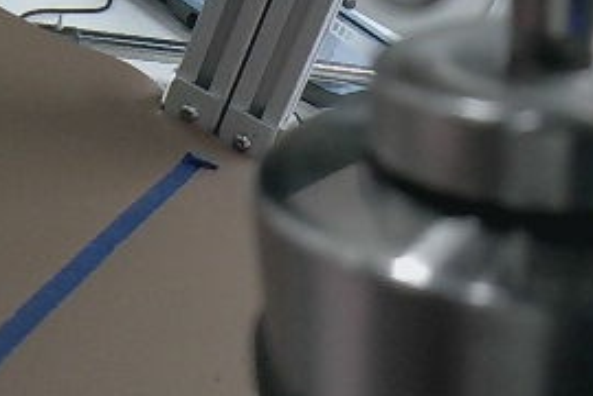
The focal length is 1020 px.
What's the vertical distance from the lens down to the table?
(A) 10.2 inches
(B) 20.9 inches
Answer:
A
